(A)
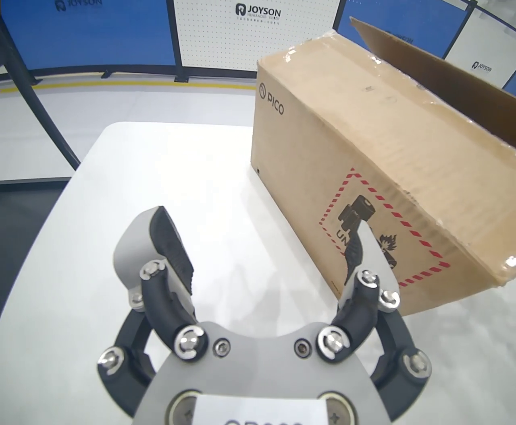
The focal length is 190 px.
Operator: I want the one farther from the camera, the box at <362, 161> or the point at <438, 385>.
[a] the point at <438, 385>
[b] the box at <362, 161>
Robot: [a]
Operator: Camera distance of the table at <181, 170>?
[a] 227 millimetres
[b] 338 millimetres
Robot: [b]
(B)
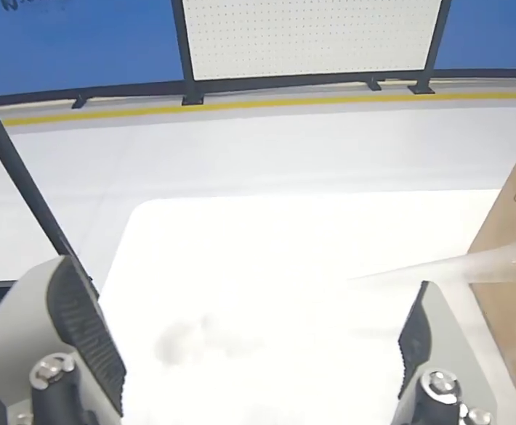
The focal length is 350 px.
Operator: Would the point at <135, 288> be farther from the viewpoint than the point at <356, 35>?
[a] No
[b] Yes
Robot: [a]
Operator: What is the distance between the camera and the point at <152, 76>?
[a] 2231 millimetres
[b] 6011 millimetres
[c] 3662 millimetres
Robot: [a]
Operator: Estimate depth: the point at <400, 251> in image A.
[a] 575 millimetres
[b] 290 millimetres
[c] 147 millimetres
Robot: [c]
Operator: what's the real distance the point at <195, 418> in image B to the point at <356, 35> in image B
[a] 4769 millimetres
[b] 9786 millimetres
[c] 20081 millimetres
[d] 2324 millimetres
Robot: [d]
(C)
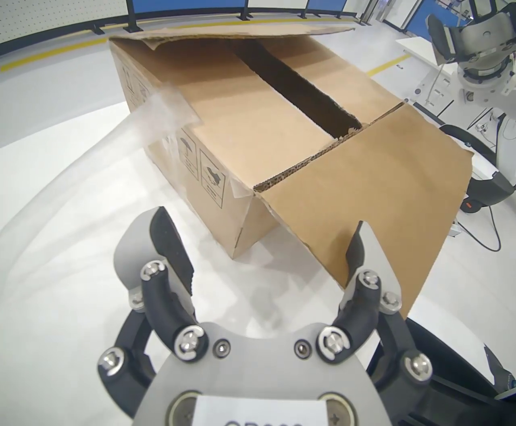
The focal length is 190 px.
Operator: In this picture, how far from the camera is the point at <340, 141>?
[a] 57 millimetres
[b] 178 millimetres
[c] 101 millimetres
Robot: [b]
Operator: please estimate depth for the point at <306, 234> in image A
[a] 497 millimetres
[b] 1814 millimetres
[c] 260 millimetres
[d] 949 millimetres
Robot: [c]
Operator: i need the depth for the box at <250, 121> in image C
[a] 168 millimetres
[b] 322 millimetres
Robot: [a]
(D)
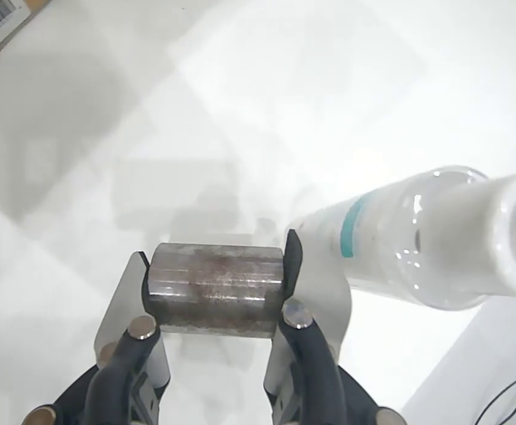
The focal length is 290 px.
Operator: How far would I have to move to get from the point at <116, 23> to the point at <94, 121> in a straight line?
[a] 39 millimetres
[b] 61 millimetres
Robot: [b]
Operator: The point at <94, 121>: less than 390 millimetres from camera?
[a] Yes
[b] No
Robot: [a]
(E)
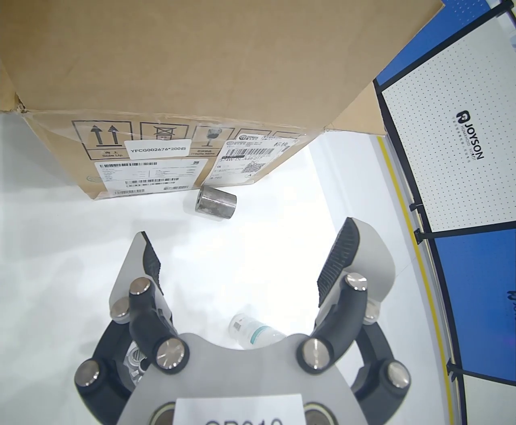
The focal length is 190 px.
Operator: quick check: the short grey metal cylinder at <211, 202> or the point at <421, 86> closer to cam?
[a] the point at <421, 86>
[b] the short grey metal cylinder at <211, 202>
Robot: [b]
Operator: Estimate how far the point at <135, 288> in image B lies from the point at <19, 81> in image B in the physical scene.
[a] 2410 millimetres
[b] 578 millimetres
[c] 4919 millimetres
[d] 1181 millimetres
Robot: [a]
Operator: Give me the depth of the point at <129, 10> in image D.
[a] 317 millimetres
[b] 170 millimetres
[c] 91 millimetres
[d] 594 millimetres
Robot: [b]
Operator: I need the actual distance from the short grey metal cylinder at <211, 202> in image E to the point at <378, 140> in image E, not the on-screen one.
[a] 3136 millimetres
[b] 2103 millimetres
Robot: [b]
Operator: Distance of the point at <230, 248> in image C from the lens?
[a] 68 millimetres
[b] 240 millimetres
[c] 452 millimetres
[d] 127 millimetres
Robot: [b]
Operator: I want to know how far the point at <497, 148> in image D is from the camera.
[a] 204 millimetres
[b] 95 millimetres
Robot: [a]
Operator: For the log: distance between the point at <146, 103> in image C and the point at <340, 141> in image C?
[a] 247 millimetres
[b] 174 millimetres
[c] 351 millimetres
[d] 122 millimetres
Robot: [b]
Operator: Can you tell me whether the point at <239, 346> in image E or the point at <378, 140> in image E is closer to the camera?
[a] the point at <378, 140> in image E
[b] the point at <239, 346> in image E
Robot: [b]
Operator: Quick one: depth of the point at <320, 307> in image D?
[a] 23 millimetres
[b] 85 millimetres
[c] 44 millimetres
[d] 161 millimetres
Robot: [b]
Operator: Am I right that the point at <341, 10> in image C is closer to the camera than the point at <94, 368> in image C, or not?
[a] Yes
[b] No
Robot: [b]
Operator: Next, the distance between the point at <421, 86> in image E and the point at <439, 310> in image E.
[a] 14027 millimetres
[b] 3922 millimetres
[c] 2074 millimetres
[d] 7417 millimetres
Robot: [c]
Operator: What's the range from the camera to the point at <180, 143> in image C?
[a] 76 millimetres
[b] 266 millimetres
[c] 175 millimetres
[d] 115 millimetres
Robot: [c]
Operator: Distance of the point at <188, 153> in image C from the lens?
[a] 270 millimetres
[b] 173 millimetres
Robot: [b]
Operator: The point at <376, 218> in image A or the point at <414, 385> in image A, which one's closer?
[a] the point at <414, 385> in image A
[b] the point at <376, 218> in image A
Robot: [a]
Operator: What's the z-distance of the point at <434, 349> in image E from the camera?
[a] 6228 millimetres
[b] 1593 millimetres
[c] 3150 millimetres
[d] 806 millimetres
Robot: [b]
